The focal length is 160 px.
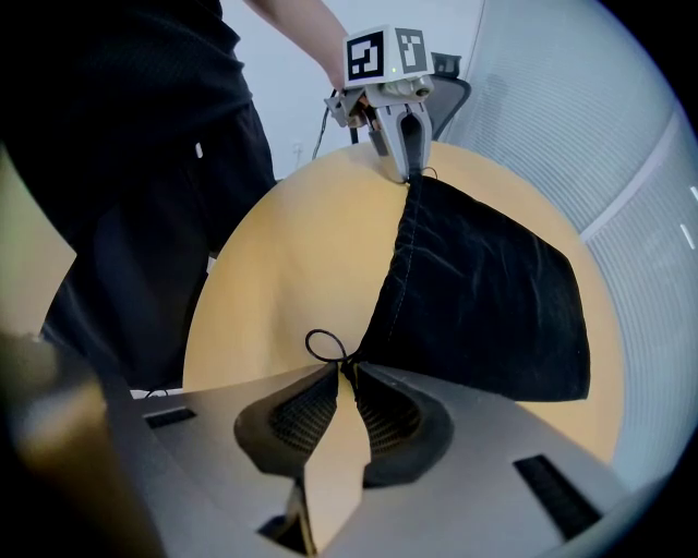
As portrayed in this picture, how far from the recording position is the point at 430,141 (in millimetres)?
188

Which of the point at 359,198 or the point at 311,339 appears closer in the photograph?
the point at 311,339

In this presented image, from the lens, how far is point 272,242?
0.155 meters

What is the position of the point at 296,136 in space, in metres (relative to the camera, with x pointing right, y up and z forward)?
(-0.416, 1.160, 1.032)

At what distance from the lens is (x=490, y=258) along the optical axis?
0.499 feet

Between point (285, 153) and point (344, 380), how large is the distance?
1626 mm

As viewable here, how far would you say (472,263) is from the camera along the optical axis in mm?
147

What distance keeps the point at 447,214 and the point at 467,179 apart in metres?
0.172

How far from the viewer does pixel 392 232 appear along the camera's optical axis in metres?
0.166

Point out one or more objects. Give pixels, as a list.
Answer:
- trousers [236,201]

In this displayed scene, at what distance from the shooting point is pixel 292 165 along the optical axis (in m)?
1.223

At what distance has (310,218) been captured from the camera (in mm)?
172

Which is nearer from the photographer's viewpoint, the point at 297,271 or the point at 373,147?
the point at 297,271

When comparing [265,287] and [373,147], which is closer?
[265,287]

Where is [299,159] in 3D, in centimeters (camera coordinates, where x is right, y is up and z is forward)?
(-41.7, 104.5, 118.9)

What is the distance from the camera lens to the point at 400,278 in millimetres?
137

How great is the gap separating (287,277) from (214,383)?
0.349 ft

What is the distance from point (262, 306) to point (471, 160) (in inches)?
21.33
